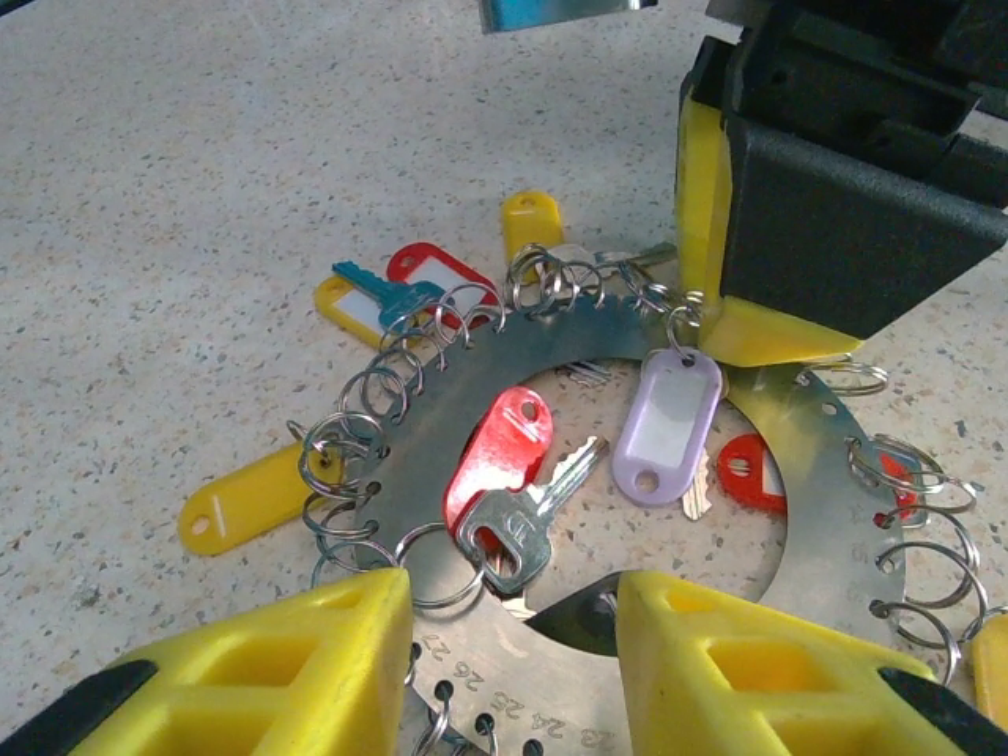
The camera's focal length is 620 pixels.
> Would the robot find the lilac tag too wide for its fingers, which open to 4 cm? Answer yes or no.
no
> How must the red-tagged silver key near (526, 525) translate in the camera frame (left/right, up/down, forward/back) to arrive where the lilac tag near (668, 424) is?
4.0 cm to the right / 2.5 cm up / 1.3 cm forward
